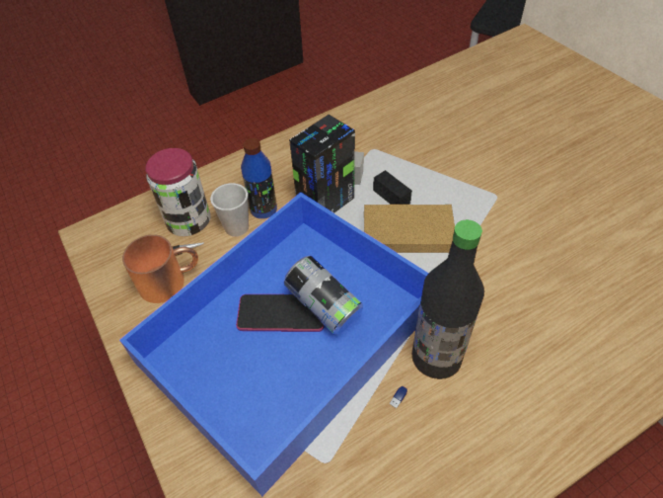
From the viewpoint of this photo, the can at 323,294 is 85.3 centimetres away.
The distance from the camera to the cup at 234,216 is 97.8 centimetres.
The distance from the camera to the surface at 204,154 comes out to 250.3 centimetres.
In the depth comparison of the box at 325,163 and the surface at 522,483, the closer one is the surface at 522,483.
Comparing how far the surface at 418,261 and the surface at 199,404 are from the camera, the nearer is the surface at 199,404.
